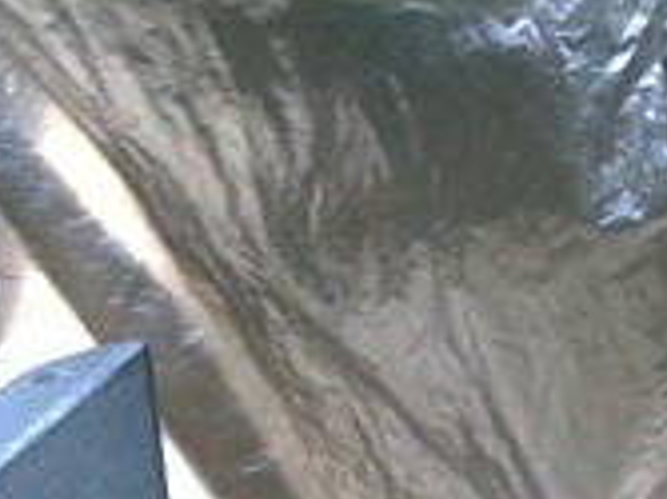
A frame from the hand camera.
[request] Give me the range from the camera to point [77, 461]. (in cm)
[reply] 7.8 centimetres
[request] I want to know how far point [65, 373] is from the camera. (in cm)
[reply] 8.4 centimetres
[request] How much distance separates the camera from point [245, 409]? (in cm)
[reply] 9.2 centimetres
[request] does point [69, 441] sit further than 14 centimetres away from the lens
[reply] no
